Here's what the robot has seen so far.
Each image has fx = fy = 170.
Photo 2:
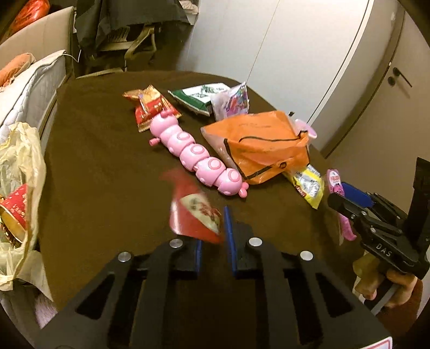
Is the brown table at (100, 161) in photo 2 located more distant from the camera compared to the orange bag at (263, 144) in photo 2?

No

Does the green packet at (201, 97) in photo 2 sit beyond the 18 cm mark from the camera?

Yes

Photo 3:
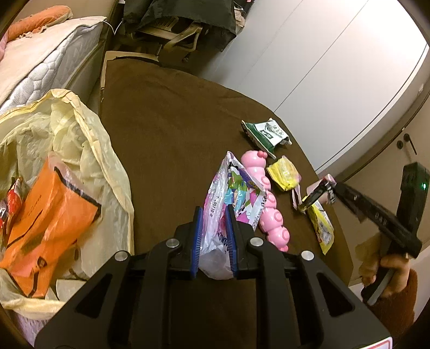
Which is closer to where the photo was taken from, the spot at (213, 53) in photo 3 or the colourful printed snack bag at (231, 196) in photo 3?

colourful printed snack bag at (231, 196) in photo 3

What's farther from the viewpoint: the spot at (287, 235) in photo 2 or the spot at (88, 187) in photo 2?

spot at (287, 235) in photo 2

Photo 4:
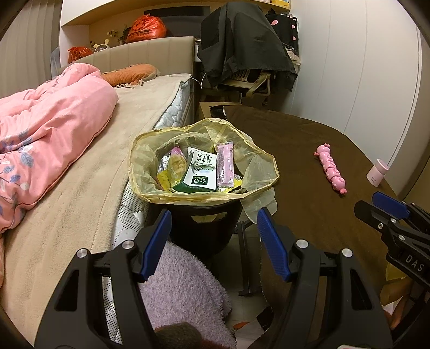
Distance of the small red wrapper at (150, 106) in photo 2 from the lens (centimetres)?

20.8

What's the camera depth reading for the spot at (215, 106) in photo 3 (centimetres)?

30.6

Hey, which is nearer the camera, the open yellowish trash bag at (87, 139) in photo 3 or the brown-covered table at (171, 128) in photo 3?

open yellowish trash bag

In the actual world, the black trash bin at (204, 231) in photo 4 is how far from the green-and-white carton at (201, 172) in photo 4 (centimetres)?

11.1

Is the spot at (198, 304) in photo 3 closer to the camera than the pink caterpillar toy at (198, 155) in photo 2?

Yes

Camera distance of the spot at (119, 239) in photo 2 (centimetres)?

11.8

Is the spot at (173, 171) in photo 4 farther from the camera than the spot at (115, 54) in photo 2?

No

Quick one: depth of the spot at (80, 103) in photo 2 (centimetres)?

19.9

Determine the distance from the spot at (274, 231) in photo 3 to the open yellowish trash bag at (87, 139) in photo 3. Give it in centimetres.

21.7

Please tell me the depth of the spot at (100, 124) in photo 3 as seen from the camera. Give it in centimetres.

12.2

